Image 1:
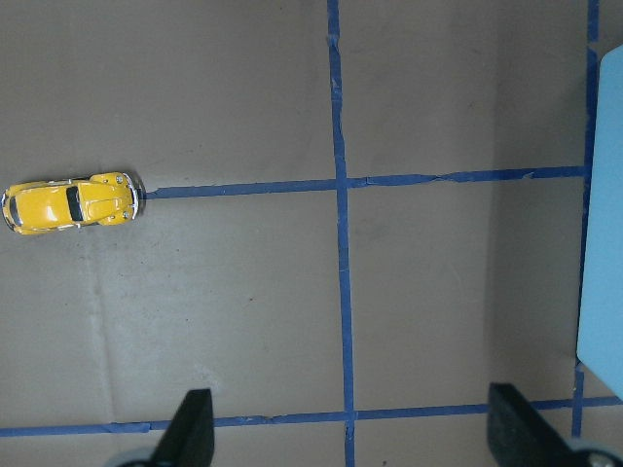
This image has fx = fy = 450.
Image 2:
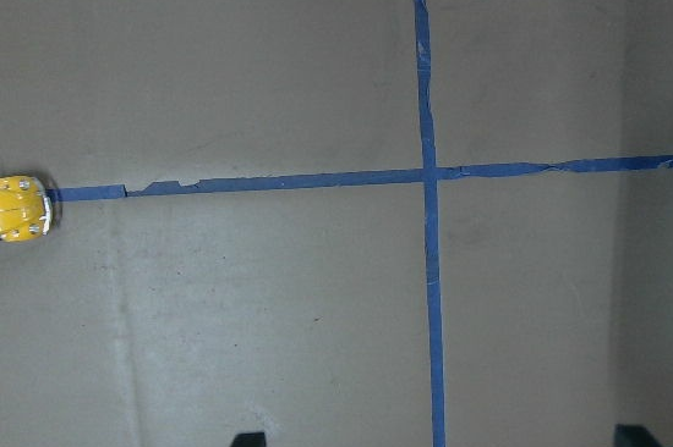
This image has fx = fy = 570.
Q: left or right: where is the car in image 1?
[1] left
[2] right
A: [1] left
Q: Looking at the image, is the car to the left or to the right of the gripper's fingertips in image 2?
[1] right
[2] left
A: [2] left
